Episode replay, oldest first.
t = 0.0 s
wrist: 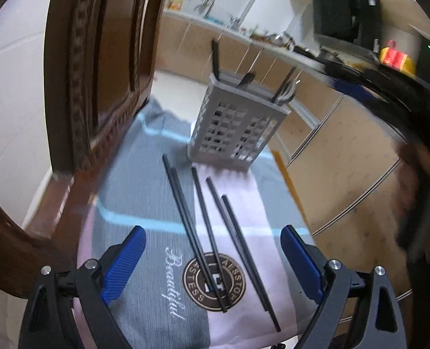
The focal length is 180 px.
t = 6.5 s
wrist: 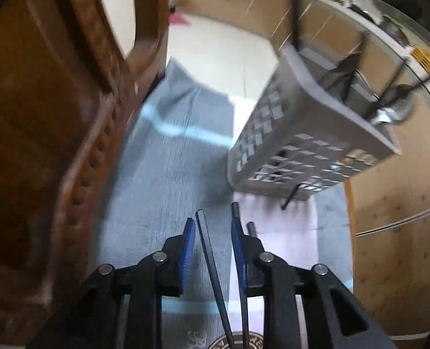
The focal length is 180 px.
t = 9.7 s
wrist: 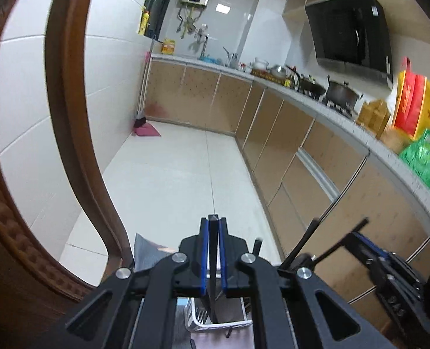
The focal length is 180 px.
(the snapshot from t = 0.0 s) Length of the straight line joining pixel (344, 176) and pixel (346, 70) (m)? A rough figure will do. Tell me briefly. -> Somewhere around 0.62 meters.
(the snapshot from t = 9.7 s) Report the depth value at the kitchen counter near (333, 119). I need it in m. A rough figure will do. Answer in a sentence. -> That's 0.68 meters.
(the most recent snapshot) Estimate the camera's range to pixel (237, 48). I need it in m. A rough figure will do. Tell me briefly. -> 1.95 meters.
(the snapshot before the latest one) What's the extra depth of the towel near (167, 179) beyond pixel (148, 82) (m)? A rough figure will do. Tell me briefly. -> Around 0.04 meters, I think.
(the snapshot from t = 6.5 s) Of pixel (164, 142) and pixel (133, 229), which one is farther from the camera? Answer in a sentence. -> Pixel (164, 142) is the more distant one.
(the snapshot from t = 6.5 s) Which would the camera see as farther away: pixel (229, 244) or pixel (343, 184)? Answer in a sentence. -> That's pixel (343, 184).
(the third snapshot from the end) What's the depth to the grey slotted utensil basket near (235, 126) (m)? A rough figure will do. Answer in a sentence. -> Its depth is about 0.30 meters.
